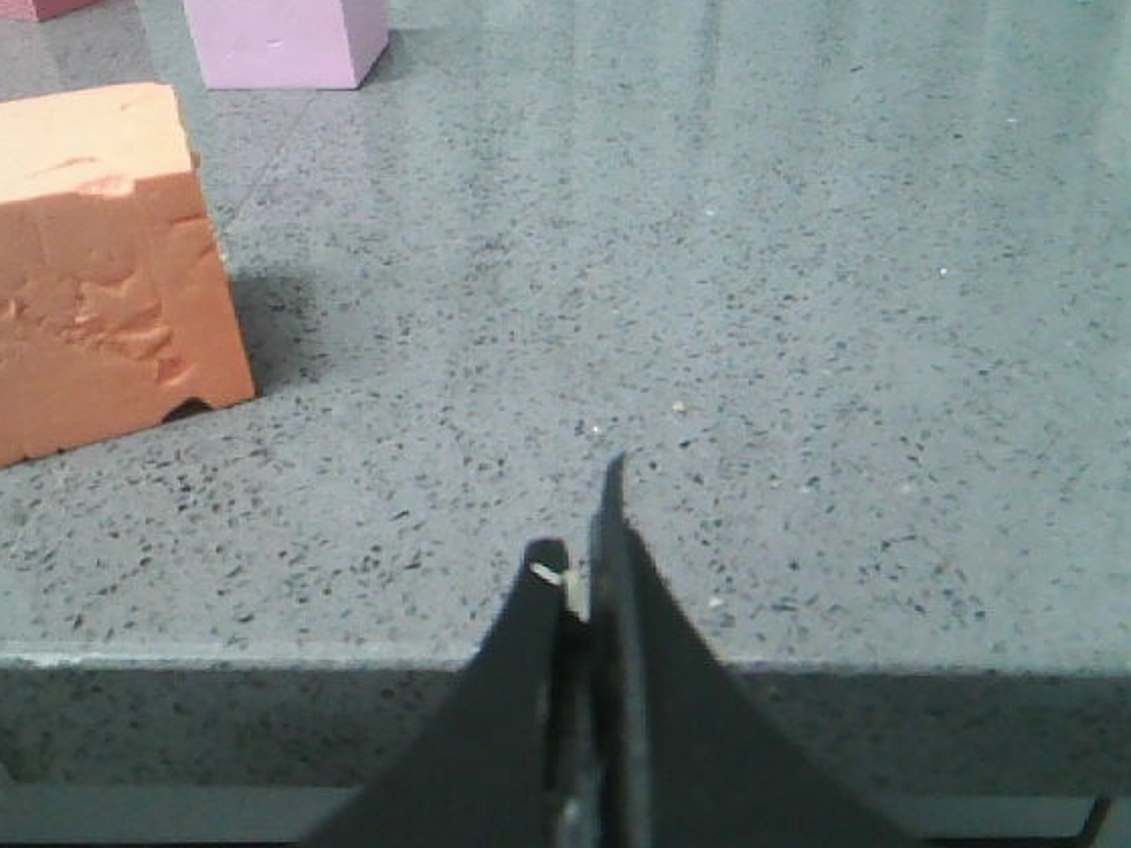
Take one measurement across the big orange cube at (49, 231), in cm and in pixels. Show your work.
Physical size ≈ 8.0 cm
Endpoints: (17, 101), (101, 439)
Size in pixels = √((101 - 17)² + (439 - 101)²) = 348 px
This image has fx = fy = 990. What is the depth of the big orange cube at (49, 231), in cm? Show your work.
Distance = focal length · physical size / size in pixels = 990 · 8.0 / 348 = 22.8 cm
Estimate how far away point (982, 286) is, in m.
0.265
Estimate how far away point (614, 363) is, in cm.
24.2
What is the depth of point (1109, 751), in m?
0.174
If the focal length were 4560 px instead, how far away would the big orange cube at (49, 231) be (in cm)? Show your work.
Distance = focal length · physical size / size in pixels = 4560 · 8.0 / 348 = 104.8 cm
